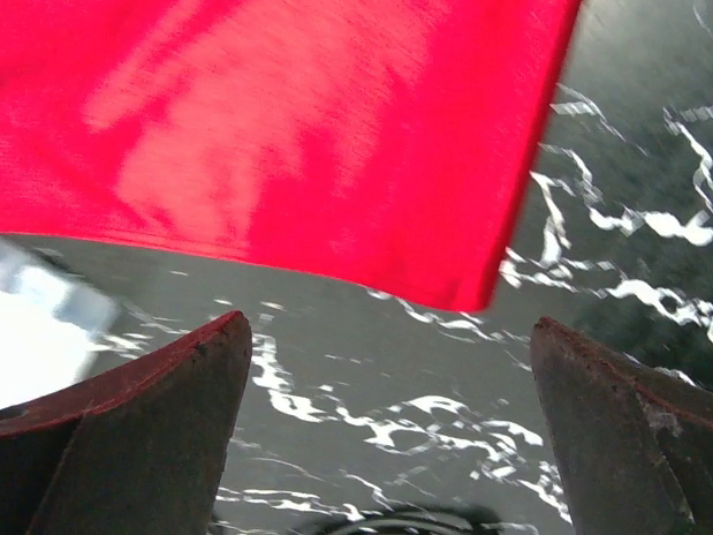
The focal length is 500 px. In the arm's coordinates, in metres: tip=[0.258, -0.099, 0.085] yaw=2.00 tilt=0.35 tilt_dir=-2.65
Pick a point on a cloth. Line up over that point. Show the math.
Cloth: pixel (285, 125)
Where the gripper would land: (394, 224)
Offset right in the image ≈ -0.041 m
Offset up in the image ≈ 0.041 m
Image right, in the arm's axes = (cos(yaw), sin(yaw)) = (cos(2.00), sin(2.00)) = (-0.416, 0.909)
Image up, in the arm's axes = (-sin(yaw), cos(yaw)) = (-0.909, -0.416)
Move = offset right · image right + offset up · image up = -0.041 · (-0.416, 0.909) + 0.041 · (-0.909, -0.416) = (-0.020, -0.054) m
Goal = tip + move = (0.258, -0.099) + (-0.020, -0.054) = (0.238, -0.153) m
Length of the move = √((-0.020)² + (-0.054)²) = 0.058 m
Already lined up (within 0.02 m)? 0.058 ≥ 0.02, so no
